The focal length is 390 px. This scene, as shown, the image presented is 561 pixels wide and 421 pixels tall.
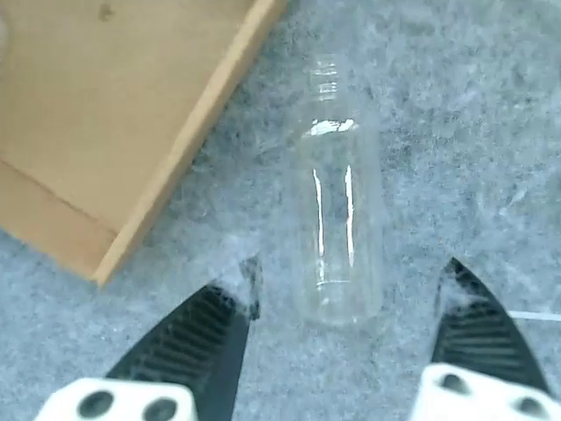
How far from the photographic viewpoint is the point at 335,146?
189 millimetres

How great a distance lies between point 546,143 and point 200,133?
15.5 cm

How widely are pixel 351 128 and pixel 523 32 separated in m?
0.083

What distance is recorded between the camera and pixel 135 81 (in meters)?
0.188

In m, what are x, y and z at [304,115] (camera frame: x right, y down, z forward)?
(0.012, -0.045, 0.187)

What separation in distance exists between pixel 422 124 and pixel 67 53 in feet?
0.557

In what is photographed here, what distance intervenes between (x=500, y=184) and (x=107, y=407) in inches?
7.20

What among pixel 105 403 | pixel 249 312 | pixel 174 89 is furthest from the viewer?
pixel 174 89

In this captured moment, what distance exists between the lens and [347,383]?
221 millimetres

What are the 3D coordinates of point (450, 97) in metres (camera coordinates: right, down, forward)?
(0.077, -0.051, 0.180)

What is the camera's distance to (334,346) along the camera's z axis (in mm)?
216

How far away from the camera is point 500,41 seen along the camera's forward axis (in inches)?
6.79

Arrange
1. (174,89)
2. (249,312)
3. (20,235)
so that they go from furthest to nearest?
(174,89) → (20,235) → (249,312)

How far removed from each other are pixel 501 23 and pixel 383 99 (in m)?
0.058

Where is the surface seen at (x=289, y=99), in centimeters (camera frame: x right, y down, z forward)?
(0.4, -5.2, 18.6)

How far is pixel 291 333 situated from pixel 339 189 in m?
0.084

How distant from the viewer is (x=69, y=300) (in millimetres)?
222

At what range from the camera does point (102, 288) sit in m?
0.219

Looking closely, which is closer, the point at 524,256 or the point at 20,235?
the point at 20,235

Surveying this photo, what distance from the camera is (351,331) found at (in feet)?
0.698

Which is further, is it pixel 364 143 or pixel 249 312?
pixel 364 143

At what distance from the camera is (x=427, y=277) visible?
7.92 inches
